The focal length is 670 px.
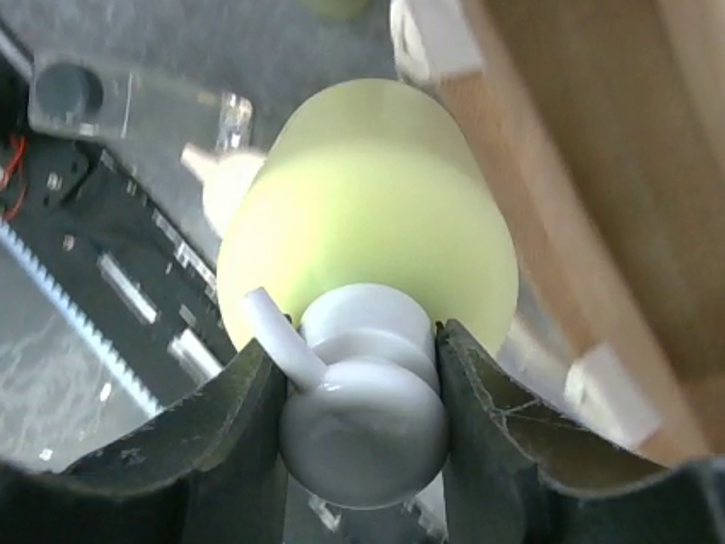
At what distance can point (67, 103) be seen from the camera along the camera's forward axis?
36.8 centimetres

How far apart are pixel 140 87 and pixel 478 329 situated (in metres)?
0.29

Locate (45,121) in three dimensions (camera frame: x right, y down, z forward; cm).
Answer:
(-17.9, -8.5, 37.6)

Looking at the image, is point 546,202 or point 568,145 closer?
point 546,202

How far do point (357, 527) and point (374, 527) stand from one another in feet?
0.05

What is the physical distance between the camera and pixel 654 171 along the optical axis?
1.511 feet

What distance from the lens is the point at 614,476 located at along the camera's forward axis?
6.6cm

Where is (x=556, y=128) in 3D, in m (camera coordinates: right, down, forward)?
(0.140, -0.103, 0.474)

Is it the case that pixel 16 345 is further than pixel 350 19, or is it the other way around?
pixel 16 345

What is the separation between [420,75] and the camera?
262 mm

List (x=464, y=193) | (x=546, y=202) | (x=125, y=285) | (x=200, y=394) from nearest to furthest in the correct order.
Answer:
1. (x=200, y=394)
2. (x=464, y=193)
3. (x=546, y=202)
4. (x=125, y=285)

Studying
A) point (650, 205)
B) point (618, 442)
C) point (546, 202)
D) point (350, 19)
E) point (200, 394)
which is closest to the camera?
point (200, 394)

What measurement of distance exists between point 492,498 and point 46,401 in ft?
1.99

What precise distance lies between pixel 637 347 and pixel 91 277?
45.5cm

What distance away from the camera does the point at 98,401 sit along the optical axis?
23.14 inches

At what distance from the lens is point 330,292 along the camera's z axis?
5.54 inches

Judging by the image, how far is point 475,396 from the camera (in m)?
0.10

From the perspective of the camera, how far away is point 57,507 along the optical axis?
4.2 centimetres

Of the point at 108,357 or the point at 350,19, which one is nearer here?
the point at 350,19

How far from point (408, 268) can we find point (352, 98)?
0.09 meters

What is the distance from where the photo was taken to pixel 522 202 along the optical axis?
26.6 cm

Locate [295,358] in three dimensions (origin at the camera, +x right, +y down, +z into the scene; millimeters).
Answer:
(-11, 15, 113)

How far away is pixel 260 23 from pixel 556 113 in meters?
0.24
